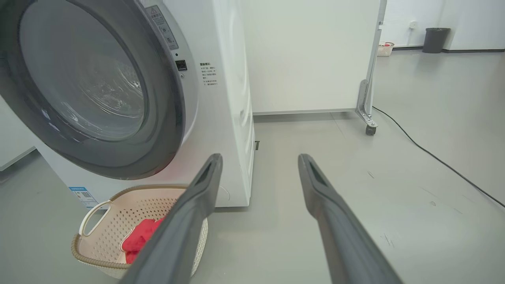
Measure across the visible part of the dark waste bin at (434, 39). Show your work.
True size ≈ 23.7 cm
Edge pixels: (425, 38), (445, 41)
Size in pixels = √((445 - 425)² + (41 - 38)²) = 20 px
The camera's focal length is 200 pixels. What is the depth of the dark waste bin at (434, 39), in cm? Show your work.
Depth = focal length · true size / size in pixels = 200 · 23.7 / 20 = 237.0 cm
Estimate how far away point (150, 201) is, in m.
0.553
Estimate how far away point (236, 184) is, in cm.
53.0
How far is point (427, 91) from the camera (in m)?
1.289
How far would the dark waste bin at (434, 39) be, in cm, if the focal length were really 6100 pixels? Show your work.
Depth = focal length · true size / size in pixels = 6100 · 23.7 / 20 = 7228.5 cm
